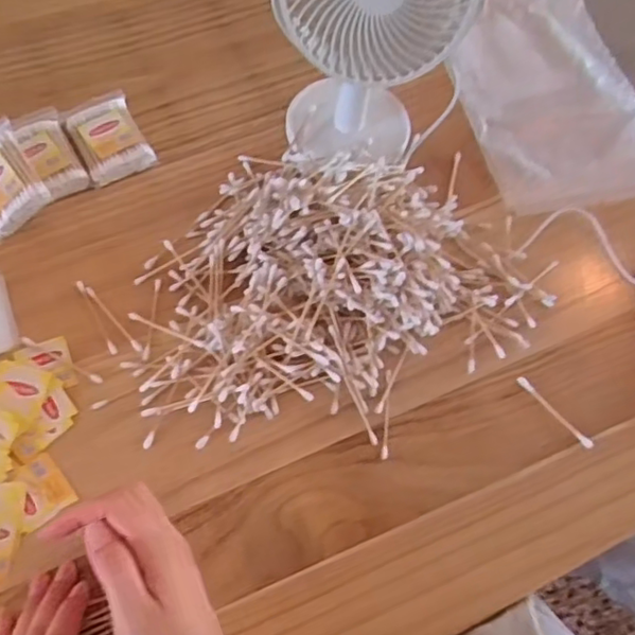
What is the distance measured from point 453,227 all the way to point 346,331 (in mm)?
117

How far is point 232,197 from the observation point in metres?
0.564

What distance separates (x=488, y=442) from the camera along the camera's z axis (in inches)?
19.34

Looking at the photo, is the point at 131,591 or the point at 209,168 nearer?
the point at 131,591

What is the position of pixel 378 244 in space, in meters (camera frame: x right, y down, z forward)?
(0.048, -0.057, 0.515)

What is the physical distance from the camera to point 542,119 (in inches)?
26.11

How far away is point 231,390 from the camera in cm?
48.3

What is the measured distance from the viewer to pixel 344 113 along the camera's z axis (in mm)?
601

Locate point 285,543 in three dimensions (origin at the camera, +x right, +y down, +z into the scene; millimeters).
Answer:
(-22, 157, 455)

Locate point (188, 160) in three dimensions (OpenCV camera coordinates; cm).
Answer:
(-11.7, -14.2, 59.6)

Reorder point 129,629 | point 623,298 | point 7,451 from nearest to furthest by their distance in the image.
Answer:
point 129,629, point 7,451, point 623,298

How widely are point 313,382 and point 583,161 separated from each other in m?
0.358

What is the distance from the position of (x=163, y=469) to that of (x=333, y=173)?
10.40 inches

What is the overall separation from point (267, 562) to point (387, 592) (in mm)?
86

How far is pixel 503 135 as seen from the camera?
0.654 meters

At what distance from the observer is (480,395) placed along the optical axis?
1.699ft

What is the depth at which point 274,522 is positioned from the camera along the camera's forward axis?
459 millimetres

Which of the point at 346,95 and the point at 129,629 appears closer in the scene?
the point at 129,629

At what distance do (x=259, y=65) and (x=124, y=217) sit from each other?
21.5 centimetres

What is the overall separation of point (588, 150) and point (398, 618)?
469mm

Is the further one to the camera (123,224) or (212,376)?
(123,224)

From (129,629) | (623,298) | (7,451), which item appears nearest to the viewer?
(129,629)

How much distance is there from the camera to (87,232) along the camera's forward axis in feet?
1.791
